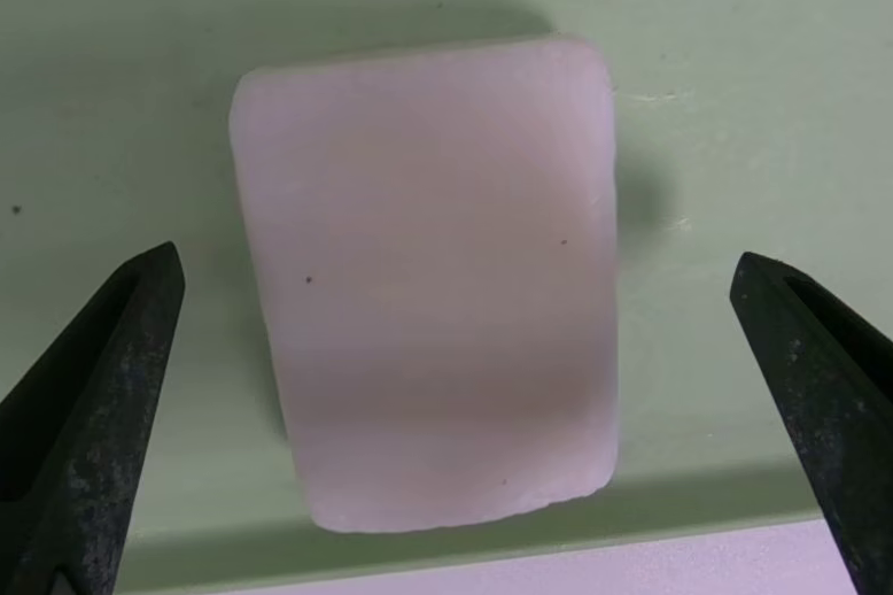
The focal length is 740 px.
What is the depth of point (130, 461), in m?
0.097
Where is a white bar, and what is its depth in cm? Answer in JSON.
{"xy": [429, 284], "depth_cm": 11.9}
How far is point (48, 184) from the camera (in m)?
0.140
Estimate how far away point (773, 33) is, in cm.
13.4
